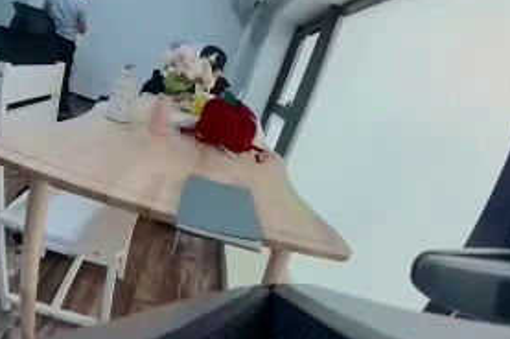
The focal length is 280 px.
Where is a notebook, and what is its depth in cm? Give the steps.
Location: (220, 209)
Opposite edges: (179, 201), (258, 222)
Apparent span = sqrt((258 - 179)**2 + (222 - 201)**2) = 82 px
Actual span ~ 14.8 cm
Depth = focal length * actual span / apparent span = 280 * 14.8 / 82 = 50.5 cm
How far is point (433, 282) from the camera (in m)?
0.129
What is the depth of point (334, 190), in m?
1.386
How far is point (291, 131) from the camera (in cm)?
205.7
